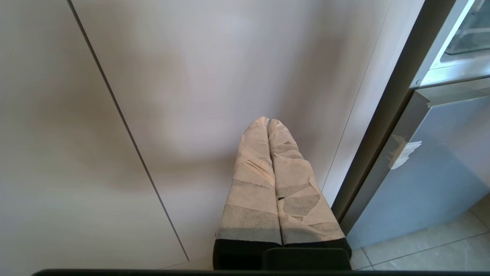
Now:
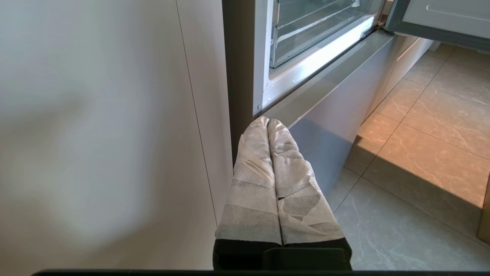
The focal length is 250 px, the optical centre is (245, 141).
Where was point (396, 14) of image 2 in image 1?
out of view
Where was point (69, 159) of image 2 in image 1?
[209, 80]
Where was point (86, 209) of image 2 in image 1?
[204, 124]
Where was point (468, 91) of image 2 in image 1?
out of view
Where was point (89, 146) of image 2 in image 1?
[223, 73]
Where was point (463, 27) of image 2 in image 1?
out of view
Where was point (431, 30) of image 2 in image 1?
out of view
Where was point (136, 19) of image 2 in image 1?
out of view
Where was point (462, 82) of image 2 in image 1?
out of view
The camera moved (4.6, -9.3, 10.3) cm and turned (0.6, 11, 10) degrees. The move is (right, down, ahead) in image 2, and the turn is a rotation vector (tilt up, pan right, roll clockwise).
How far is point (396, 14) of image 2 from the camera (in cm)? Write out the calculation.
Match in image 1: out of view, so can't triangulate
Depth by eye ≈ 66.6 cm
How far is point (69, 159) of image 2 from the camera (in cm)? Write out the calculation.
Match in image 1: (209, 80)
Lens distortion: small
Without the rotation = (209, 80) rotated by (-0.6, -11, -10) degrees = (148, 92)
Disparity in x = 148 - 69 = 79 px
Pixels from centre = 148 - 245 = -97 px
Depth = (focal length × move right - pixels from centre × move ahead) / disparity = (250 × 4.6 - (-97) × 10.3) / 79 = (1150 - (-999.1)) / 79 = 2149.1 / 79 = 27.2 cm
